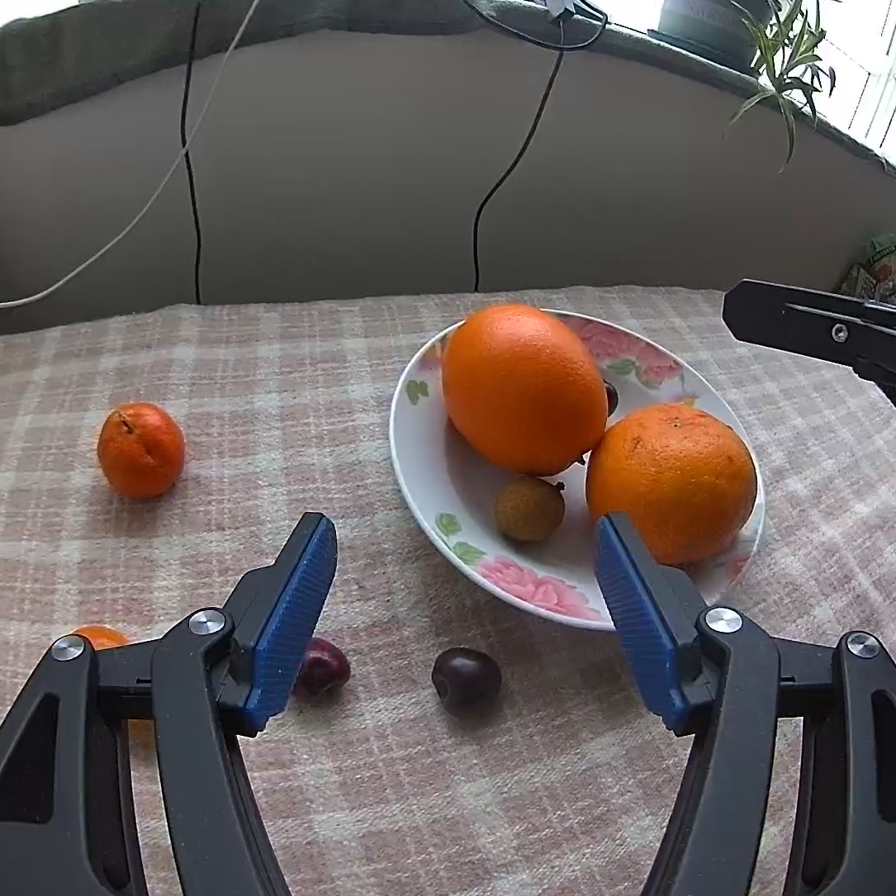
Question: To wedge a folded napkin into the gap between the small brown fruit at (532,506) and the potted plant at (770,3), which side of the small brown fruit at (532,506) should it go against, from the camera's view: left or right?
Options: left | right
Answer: right

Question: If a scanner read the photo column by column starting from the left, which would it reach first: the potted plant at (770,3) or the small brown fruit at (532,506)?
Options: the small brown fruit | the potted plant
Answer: the small brown fruit

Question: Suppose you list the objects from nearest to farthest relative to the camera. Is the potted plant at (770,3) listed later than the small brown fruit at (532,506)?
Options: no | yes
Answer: yes

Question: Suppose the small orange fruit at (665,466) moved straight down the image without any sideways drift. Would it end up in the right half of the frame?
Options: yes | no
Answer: yes

